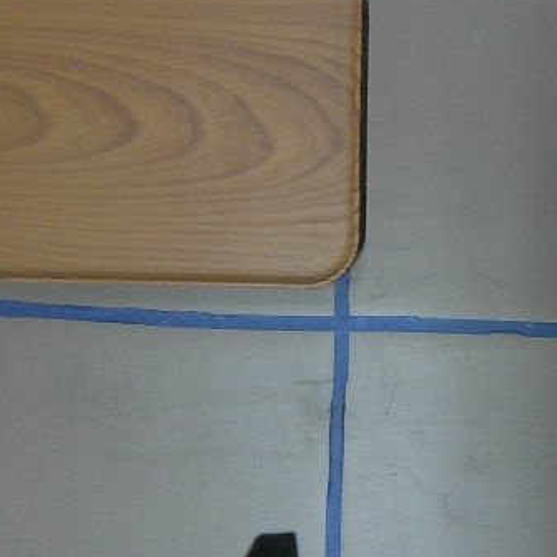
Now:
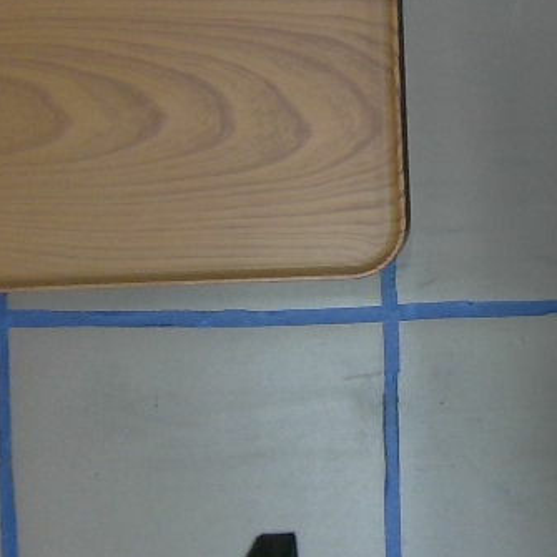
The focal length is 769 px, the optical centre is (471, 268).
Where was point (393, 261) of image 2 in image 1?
[346, 274]
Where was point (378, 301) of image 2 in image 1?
[331, 311]
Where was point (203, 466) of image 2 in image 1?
[155, 459]
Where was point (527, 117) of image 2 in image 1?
[483, 143]
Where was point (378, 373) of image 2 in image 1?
[327, 380]
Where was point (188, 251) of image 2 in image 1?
[154, 254]
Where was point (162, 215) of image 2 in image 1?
[131, 218]
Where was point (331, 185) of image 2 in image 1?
[292, 198]
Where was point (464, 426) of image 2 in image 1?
[406, 437]
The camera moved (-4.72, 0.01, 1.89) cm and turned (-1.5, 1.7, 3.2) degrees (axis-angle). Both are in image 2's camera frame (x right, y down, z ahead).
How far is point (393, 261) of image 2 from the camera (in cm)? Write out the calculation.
Same point in image 1: (346, 274)
Lens distortion: small
Without the rotation = (346, 274) rotated by (1.5, -1.7, -3.2) degrees = (322, 261)
Disparity in x = 322 - 393 = -71 px
Pixels from centre = 322 - 471 = -149 px
Depth = (focal length · move right - pixels from centre · move ahead) / disparity = (769 · (-4.72) - (-149) · 1.89) / (-71) = (-3629.68 - (-281.61)) / (-71) = -3348.07 / (-71) = 47.2 cm
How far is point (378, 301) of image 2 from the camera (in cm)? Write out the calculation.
Same point in image 1: (331, 311)
Lens distortion: small
Without the rotation = (331, 311) rotated by (1.5, -1.7, -3.2) degrees = (310, 299)
Disparity in x = 310 - 378 = -68 px
Pixels from centre = 310 - 471 = -161 px
Depth = (focal length · move right - pixels from centre · move ahead) / disparity = (769 · (-4.72) - (-161) · 1.89) / (-68) = (-3629.68 - (-304.29)) / (-68) = -3325.39 / (-68) = 48.9 cm
